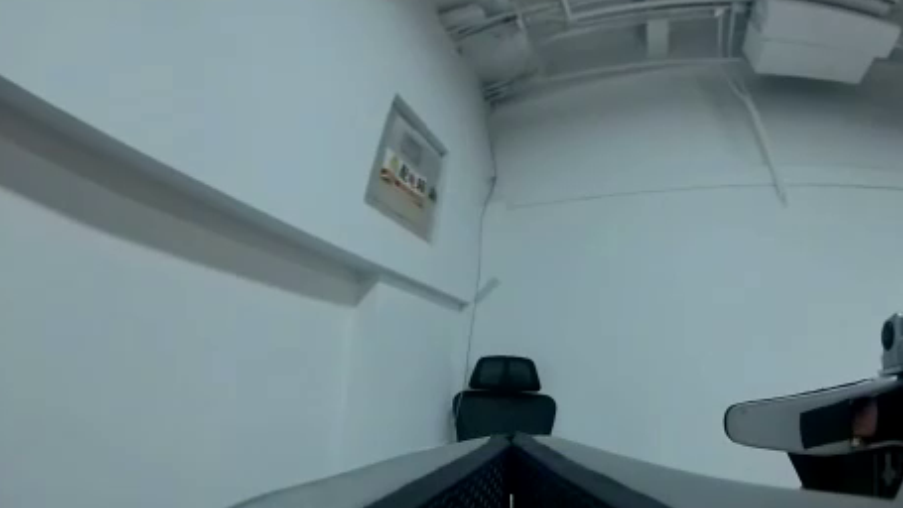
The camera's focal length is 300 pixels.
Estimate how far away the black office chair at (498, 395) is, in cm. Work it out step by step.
Physical size ≈ 46.1 cm
Edges: (454, 399), (543, 393)
Size in pixels = √((543 - 454)² + (399 - 393)²) = 89 px
Distance from the camera = focal length · physical size / size in pixels = 300 · 46.1 / 89 = 155.4 cm
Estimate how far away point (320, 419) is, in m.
0.944
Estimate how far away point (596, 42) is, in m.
1.830
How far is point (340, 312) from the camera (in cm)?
108.6
